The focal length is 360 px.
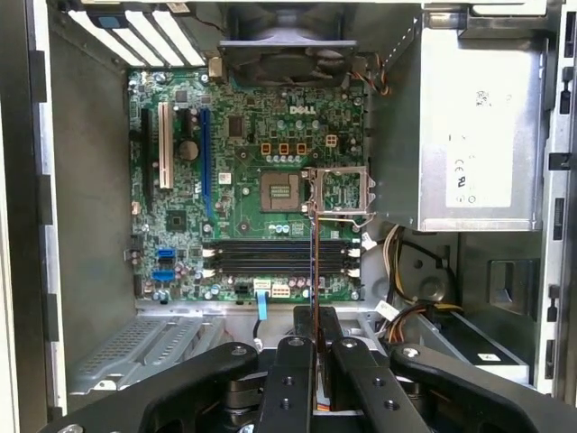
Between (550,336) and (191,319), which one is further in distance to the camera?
(191,319)

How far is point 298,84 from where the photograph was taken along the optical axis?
31.6 centimetres

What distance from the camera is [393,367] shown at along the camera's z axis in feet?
0.343

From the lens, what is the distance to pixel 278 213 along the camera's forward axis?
37.5cm

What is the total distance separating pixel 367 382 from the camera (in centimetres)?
8.9

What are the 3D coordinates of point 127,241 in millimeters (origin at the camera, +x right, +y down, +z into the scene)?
(-170, 22, 372)

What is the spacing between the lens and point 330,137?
0.361m

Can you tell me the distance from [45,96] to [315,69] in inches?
7.33

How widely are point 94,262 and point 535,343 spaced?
0.348 m

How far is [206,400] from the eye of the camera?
0.096m

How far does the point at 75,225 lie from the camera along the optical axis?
285 millimetres

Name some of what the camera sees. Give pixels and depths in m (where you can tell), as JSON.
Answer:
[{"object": "fan", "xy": [284, 54], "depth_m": 0.249}, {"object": "power supply", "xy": [482, 135], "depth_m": 0.229}, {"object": "ram", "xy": [315, 262]}]

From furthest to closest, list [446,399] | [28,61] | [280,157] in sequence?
[280,157], [28,61], [446,399]

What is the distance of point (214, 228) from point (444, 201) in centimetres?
23.4

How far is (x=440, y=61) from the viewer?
0.737 feet

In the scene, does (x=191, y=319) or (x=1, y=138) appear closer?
(x=1, y=138)

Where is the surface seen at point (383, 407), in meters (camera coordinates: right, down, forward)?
(0.021, 0.041, 0.078)

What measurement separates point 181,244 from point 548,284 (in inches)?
12.67
